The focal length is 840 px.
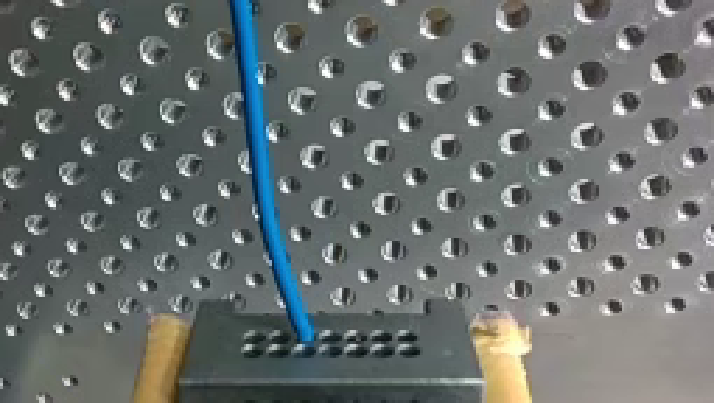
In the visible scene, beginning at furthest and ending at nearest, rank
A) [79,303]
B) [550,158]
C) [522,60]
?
[79,303] > [550,158] > [522,60]

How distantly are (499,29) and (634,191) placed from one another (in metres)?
0.069

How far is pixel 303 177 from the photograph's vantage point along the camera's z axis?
264mm

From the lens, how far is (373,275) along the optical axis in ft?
0.950

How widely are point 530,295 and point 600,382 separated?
0.052 m

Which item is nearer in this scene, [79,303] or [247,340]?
[247,340]

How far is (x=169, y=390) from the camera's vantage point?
111 millimetres

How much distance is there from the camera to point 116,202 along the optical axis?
0.909 feet

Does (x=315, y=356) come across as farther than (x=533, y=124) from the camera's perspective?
No

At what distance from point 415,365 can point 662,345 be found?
0.214 m

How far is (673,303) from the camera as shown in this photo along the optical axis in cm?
28.8

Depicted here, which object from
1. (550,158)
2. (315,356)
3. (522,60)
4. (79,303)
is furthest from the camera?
(79,303)

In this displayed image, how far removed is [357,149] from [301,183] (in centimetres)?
2.3

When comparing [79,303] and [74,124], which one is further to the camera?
[79,303]

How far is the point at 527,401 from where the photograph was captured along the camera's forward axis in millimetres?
115

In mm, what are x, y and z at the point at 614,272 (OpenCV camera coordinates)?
(84, 23, 278)

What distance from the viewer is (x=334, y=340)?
4.58 inches

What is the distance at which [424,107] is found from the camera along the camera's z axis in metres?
0.245

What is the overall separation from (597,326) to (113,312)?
174 mm

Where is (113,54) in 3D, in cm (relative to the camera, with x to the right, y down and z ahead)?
(-7.0, -4.2, 24.2)

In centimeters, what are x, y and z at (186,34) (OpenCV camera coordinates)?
(-4.8, -4.7, 23.7)

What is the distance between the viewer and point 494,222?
10.68 inches

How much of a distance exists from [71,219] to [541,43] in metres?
0.163
